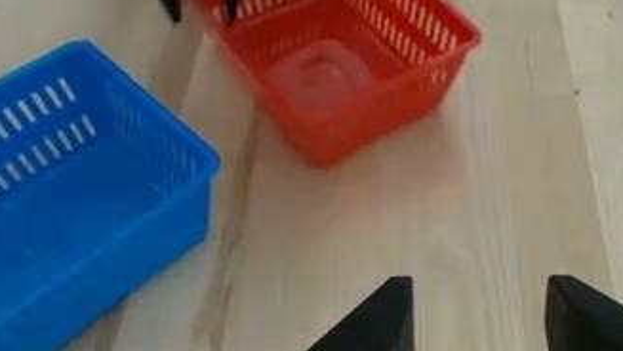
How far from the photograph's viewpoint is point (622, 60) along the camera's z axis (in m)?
0.37

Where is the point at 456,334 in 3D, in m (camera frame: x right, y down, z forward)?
(0.066, 0.073, 0.275)

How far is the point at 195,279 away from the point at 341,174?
3.59 inches

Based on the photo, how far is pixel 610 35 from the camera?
0.39 m

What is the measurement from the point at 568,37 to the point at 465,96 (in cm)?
9.2

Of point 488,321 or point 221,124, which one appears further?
point 221,124

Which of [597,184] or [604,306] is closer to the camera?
[604,306]

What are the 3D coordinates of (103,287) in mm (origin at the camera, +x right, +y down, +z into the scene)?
(-84, 47, 274)

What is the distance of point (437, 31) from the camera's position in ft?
1.09

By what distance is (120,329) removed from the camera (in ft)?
0.96

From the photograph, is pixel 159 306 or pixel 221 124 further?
pixel 221 124

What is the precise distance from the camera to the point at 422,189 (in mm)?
324

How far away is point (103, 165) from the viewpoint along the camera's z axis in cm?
34.9

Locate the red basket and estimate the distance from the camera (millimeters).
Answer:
(332, 29), 400 millimeters

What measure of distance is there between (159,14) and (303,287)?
0.724 feet

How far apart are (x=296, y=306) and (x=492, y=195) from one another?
11.7cm

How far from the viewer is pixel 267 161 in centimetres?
34.3

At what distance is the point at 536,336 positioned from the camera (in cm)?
27.1
